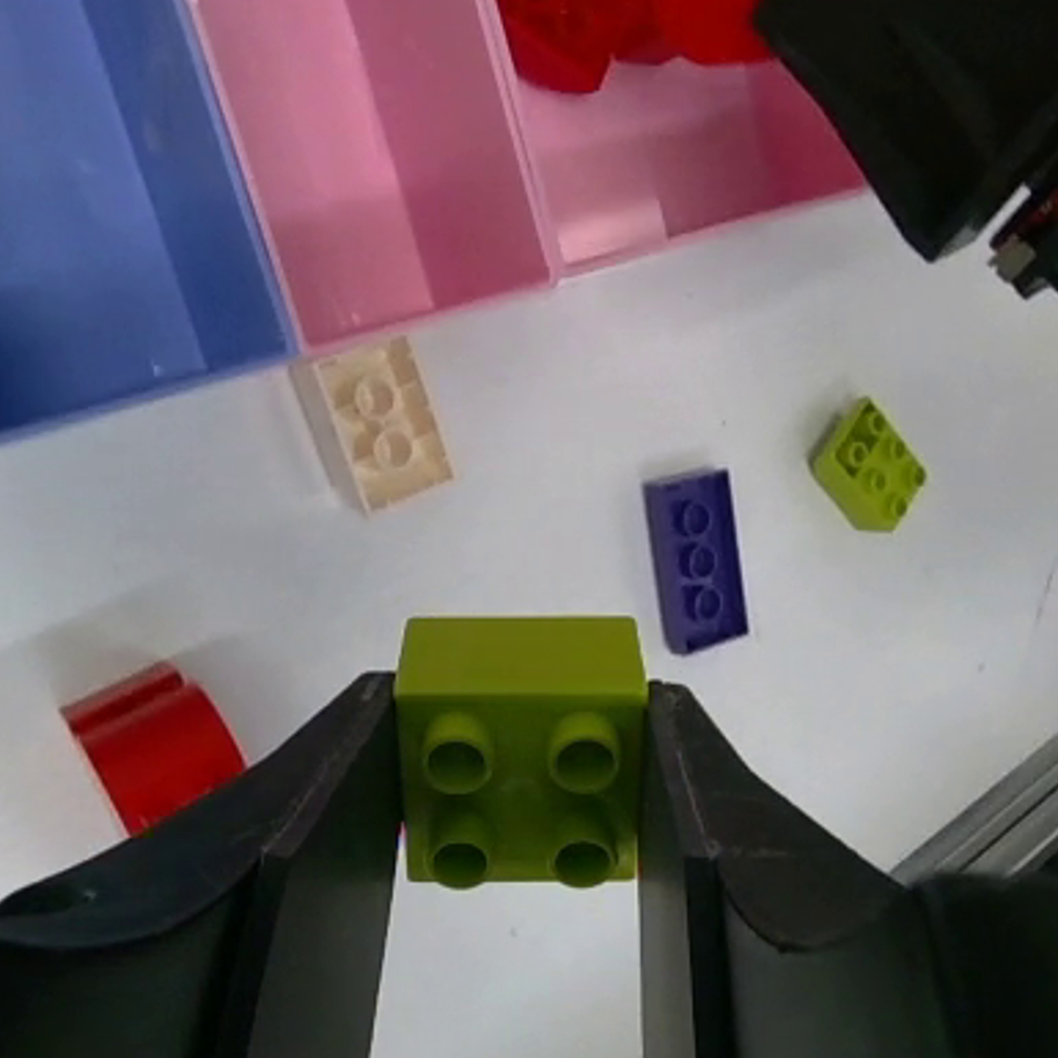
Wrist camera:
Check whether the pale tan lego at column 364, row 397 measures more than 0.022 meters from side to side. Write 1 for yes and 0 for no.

1

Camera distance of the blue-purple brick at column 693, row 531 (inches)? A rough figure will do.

16 inches

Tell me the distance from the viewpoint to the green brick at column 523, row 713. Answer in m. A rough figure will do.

0.14 meters

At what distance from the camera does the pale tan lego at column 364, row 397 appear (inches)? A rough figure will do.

12 inches

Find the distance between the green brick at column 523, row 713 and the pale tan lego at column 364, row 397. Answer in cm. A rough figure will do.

20 centimeters

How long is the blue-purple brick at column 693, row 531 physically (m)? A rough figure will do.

0.06 meters

